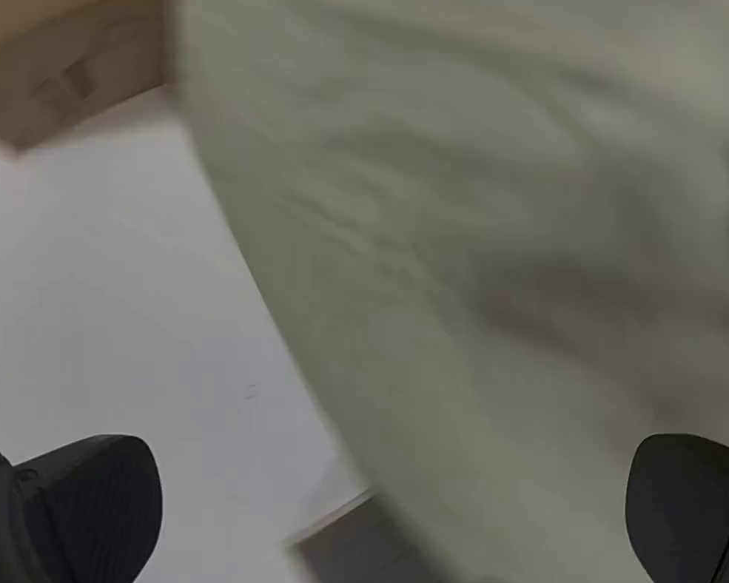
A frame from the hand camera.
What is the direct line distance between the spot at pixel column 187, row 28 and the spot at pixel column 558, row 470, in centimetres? 71.8
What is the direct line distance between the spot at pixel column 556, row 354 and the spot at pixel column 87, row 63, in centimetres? 90.3
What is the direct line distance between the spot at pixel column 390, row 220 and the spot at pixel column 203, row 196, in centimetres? 94.4
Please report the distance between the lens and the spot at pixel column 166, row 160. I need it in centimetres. 104.4
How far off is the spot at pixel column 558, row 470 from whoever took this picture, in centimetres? 28.9
